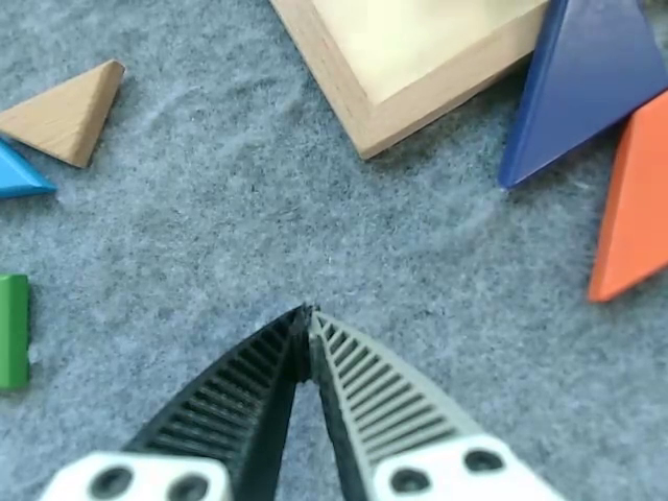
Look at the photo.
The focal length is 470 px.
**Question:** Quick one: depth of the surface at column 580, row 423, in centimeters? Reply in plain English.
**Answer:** The surface at column 580, row 423 is at a depth of 12.0 cm.

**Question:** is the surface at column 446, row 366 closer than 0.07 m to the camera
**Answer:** no

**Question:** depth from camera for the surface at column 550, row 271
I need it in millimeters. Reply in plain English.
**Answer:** Measured from the camera, the surface at column 550, row 271 is 123 mm away.

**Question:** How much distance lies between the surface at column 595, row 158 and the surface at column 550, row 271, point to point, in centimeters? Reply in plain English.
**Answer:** Going straight from the surface at column 595, row 158 to the surface at column 550, row 271 covers 3.2 cm.

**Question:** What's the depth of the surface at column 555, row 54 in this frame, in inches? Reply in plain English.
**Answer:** The surface at column 555, row 54 sits 4.4 in from the camera.

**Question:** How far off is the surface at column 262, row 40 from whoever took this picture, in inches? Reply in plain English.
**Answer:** The distance between the lens and the surface at column 262, row 40 is 5.6 in.

